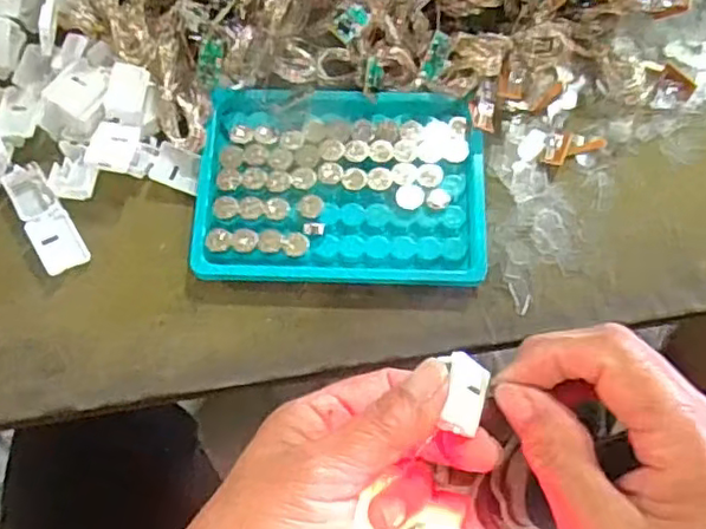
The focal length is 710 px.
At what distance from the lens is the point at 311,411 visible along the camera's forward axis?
272mm

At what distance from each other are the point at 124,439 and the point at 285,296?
0.930 ft

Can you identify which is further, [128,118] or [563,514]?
[128,118]

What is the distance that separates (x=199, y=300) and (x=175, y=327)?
0.016 meters

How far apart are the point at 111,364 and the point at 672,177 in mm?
271

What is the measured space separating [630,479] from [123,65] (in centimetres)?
27.1

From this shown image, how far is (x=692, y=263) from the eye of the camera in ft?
1.069

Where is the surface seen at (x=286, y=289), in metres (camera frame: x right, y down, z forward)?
(-0.030, 0.012, 0.322)

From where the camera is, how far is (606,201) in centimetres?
33.6

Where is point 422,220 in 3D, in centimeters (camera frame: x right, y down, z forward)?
(3.1, -2.0, 32.2)

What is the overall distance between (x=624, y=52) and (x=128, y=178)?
0.822 ft

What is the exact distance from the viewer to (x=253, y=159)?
1.069 feet

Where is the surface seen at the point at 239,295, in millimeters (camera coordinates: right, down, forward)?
(-51, 14, 320)

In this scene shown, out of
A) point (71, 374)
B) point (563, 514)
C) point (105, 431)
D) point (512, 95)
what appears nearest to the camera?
point (563, 514)

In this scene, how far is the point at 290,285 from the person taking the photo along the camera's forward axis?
1.061 ft

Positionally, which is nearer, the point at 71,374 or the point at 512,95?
the point at 71,374

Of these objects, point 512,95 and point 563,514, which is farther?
point 512,95

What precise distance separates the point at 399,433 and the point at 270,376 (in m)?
0.085

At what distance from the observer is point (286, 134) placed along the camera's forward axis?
331mm

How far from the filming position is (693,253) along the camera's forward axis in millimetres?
328

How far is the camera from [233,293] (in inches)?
12.60

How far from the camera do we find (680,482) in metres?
0.219

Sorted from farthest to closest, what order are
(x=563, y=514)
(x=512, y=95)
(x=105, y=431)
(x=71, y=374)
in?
(x=105, y=431) > (x=512, y=95) > (x=71, y=374) > (x=563, y=514)
